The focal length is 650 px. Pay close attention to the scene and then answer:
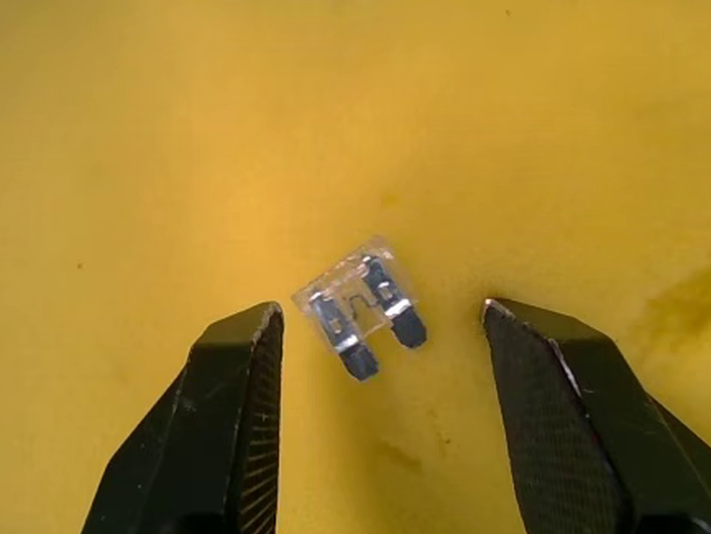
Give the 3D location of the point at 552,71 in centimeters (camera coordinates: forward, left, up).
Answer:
(10.2, -3.1, 3.0)

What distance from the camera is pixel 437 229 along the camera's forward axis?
0.348 feet

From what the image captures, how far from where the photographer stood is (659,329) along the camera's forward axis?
0.301 feet

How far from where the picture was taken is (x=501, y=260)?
0.10m

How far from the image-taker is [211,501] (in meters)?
0.06

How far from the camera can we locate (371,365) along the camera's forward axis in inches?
4.18

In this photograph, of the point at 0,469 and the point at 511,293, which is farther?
the point at 0,469

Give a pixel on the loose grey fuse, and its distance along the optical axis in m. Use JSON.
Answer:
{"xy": [365, 313], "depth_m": 0.108}

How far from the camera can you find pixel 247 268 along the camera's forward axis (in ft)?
0.39

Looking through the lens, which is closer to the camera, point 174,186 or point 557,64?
point 557,64

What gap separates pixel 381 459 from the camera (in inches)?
4.10

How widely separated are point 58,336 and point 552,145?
10.8cm

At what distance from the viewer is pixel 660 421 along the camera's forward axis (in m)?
0.07

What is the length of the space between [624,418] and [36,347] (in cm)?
12.4

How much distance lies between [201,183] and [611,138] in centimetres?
7.5

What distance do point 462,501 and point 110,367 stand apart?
0.08 meters

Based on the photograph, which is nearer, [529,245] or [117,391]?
[529,245]

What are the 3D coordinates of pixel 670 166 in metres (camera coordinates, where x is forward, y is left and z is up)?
(0.093, -0.045, 0.014)
